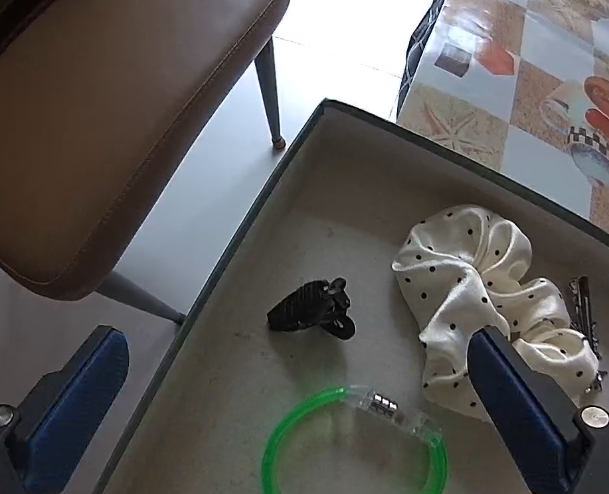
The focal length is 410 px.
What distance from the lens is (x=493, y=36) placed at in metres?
0.234

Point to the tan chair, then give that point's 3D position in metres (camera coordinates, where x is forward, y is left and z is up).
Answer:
[27,76], at (0.364, 0.322, 0.191)

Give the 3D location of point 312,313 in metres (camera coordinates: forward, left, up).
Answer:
(0.157, -0.003, -0.026)

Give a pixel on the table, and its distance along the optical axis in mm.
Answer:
[592, 38], 241 mm

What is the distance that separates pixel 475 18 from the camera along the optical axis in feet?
0.781

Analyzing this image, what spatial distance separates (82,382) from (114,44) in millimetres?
419

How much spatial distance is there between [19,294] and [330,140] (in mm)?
846

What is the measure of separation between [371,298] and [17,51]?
1.678ft

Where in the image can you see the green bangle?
[353,474]

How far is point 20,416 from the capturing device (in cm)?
6.4

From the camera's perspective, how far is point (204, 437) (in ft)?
0.531

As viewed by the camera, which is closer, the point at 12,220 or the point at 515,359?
the point at 515,359

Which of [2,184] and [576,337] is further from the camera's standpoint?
[2,184]

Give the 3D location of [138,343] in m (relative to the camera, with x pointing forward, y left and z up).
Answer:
(0.716, 0.312, -0.188)

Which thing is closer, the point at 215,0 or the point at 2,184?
the point at 2,184

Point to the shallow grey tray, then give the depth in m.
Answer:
(359, 201), 0.192 m

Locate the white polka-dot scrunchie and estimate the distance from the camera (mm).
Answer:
[479,289], 147 mm

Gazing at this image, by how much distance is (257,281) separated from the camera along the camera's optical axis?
18.2cm

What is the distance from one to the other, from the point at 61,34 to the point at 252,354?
0.455 meters

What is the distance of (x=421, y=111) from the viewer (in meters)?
0.214

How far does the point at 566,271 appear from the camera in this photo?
178 mm

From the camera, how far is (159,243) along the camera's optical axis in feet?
2.521
